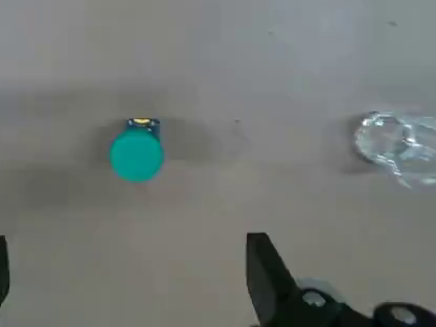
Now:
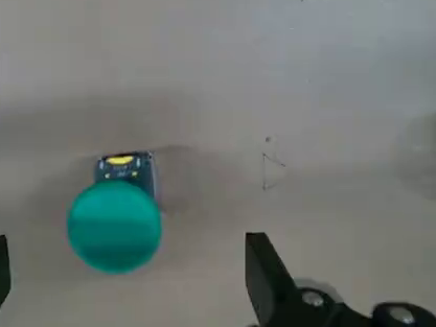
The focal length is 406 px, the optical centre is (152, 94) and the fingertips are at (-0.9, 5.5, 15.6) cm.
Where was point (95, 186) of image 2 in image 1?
[126, 133]
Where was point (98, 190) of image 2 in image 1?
[128, 136]
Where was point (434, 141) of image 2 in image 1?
[344, 136]
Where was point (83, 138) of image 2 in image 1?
[116, 106]
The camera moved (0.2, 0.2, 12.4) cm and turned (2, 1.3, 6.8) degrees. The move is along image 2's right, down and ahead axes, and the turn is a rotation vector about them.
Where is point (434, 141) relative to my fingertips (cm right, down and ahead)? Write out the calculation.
Same point in image 1: (344, 136)
Lens distortion: small
Corrected for the turn = (344, 136) rotated by (-2, -1.3, -6.8) degrees = (338, 127)
Disparity in x = 338 - 434 = -96 px
Pixels from centre = 338 - 152 = 186 px
Depth = (focal length * move right - pixels from centre * move ahead) / disparity = (406 * 0.2 - 186 * 12.4) / (-96) = (81.2 - 2306.4) / (-96) = -2225.2 / (-96) = 23.2 cm
Right of the camera ~ 16.3 cm
Down from the camera ~ 2.7 cm
From the fingertips = (right, down, depth) - fingertips = (16.3, 2.7, 23.2) - (-0.9, 5.5, 15.6) = (17.2, -2.8, 7.6) cm
Would closing now pinch that exact spot? no
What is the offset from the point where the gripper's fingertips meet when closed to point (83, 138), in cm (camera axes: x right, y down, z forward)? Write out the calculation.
Same point in image 1: (116, 106)
Lens distortion: small
Corrected for the turn = (116, 106) rotated by (-2, -1.3, -6.8) degrees = (109, 125)
Disparity in x = 109 - 83 = 26 px
Pixels from centre = 109 - 152 = -43 px
Depth = (focal length * move right - pixels from centre * move ahead) / disparity = (406 * 0.2 - (-43) * 12.4) / 26 = (81.2 - (-533.2)) / 26 = 614.4 / 26 = 23.6 cm
Right of the camera = (x - centre x) * depth / focal length = (83 - 152) * 23.6 / 406 = -4.0 cm
Down from the camera = (y - centre y) * depth / focal length = (138 - 94) * 23.6 / 406 = 2.6 cm
From the fingertips = (right, down, depth) - fingertips = (-4.0, 2.6, 23.6) - (-0.9, 5.5, 15.6) = (-3.1, -2.9, 8.0) cm
Would closing now pinch that exact spot? no
